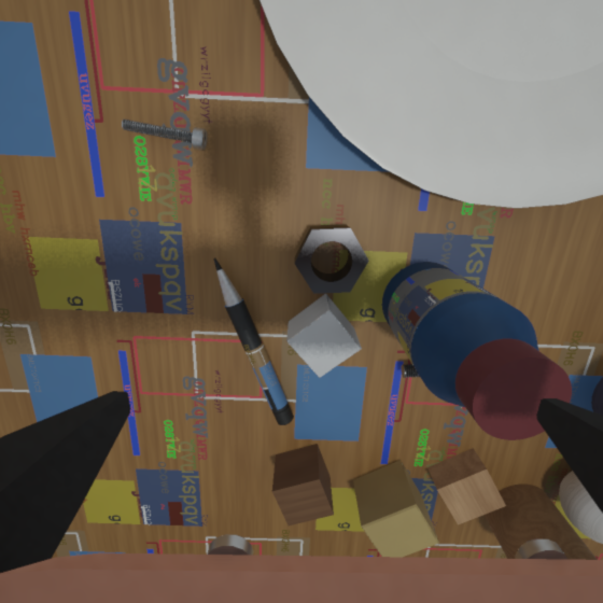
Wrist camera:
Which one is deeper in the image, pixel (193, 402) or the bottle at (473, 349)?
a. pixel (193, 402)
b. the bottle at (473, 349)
a.
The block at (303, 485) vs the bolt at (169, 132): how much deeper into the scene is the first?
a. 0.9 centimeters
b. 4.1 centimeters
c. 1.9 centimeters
b.
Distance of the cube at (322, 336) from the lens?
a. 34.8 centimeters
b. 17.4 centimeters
b.
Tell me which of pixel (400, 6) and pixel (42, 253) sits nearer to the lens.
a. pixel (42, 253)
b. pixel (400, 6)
b.
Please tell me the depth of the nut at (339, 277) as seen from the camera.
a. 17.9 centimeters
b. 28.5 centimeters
a.
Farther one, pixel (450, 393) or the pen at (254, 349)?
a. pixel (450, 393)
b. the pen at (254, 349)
b.
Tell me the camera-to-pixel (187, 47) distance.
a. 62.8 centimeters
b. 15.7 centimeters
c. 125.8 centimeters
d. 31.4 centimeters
b.
